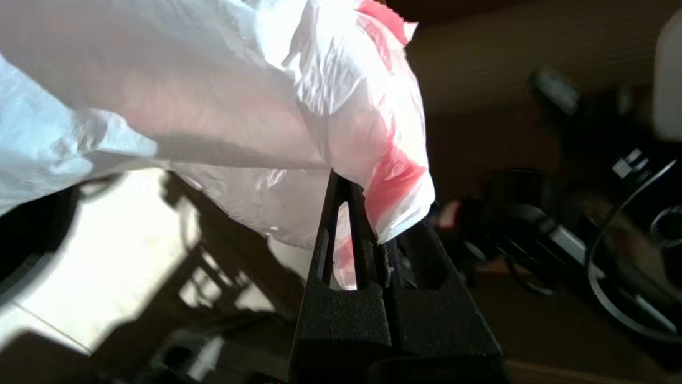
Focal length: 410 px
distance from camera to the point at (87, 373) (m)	0.623
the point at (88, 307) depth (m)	0.637
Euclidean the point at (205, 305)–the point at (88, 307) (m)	0.227
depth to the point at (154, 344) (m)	0.722
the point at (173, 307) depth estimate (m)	0.760
